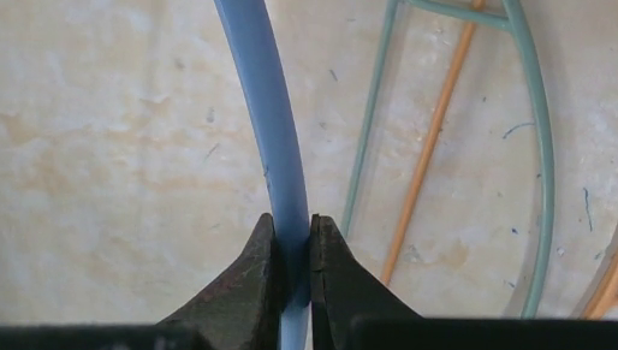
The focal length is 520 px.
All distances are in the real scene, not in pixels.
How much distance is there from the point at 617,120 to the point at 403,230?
12.8 centimetres

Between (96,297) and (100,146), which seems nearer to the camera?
(100,146)

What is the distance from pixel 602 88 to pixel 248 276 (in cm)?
21.9

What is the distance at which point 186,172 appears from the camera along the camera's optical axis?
0.364m

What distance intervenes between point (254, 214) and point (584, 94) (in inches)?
8.32

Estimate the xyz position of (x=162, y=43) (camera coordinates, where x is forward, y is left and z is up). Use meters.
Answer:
(0.333, 0.094, 0.085)

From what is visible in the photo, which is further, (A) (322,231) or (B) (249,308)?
(A) (322,231)

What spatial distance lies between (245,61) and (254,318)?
0.152 feet

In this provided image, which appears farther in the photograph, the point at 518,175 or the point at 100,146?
the point at 100,146

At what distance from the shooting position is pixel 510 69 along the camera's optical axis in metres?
0.256

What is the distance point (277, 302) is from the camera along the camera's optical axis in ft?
0.280

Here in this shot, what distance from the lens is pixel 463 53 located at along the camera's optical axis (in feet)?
0.857

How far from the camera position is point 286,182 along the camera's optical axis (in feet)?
0.366

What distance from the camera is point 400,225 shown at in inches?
12.21

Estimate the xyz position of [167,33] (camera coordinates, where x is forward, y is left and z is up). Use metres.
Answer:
(0.328, 0.090, 0.090)

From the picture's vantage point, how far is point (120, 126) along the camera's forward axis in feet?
1.224

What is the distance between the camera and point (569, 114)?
253mm
